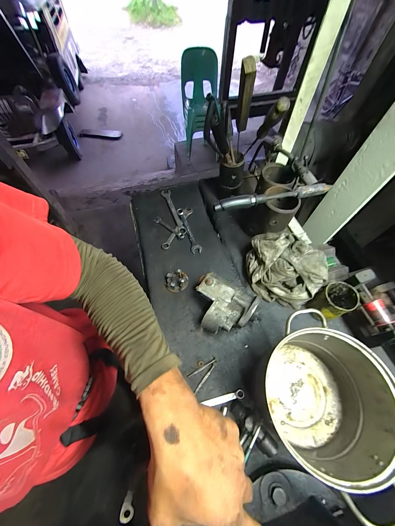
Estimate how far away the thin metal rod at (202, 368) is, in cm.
50.8
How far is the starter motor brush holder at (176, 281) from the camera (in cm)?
62.2
